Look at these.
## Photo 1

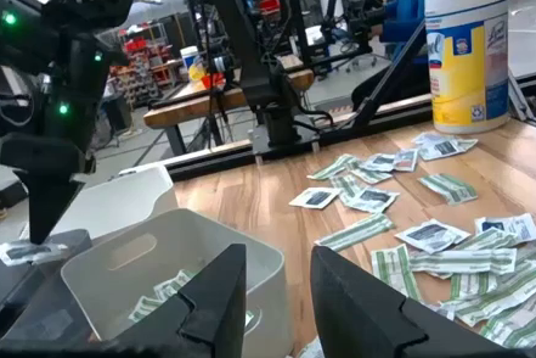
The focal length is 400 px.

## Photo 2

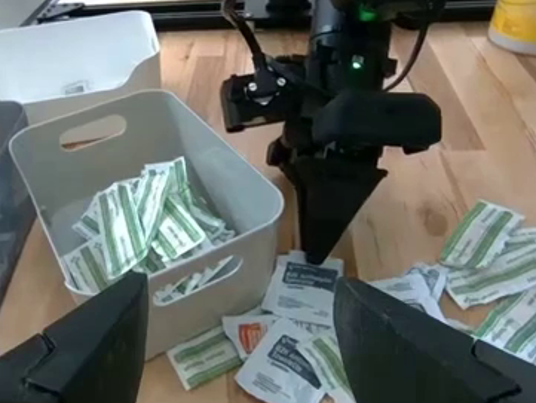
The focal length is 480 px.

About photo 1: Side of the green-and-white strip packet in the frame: right.
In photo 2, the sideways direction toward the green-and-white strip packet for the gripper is right.
